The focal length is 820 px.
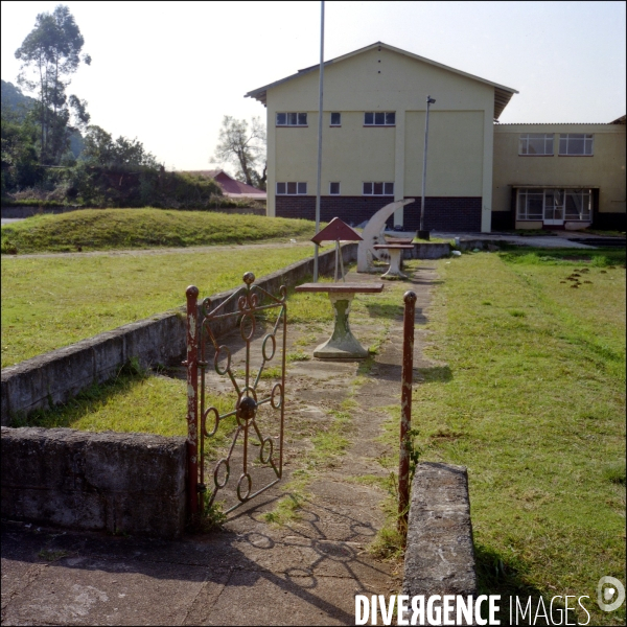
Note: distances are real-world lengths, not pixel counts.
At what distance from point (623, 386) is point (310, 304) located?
467 cm

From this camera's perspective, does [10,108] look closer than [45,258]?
No

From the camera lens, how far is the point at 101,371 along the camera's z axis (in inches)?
224

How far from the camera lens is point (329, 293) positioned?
304 inches

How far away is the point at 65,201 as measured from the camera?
2769 centimetres

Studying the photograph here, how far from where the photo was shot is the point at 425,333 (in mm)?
9000

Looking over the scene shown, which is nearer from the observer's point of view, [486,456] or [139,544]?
[139,544]

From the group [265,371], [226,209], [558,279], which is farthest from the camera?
[226,209]

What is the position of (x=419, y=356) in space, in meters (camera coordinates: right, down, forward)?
(0.99, 0.40, 7.67)

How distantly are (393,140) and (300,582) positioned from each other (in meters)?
31.1

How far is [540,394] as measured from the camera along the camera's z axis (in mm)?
6172

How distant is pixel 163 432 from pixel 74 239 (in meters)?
16.1

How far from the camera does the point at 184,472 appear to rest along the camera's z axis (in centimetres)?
328

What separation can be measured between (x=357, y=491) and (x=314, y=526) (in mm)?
534

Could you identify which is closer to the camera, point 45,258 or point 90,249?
point 45,258

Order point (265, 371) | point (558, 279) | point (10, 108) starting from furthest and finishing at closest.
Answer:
1. point (10, 108)
2. point (558, 279)
3. point (265, 371)

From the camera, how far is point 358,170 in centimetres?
3294

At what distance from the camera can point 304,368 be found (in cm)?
707

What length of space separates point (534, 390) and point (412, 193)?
27.2 meters

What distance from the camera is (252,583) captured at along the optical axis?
9.51 feet

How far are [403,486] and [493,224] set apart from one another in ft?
112

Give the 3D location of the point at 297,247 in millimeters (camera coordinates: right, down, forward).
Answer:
(-431, -1765, 21891)

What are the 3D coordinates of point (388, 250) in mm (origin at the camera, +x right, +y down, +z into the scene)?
(1410, -1193, 15531)
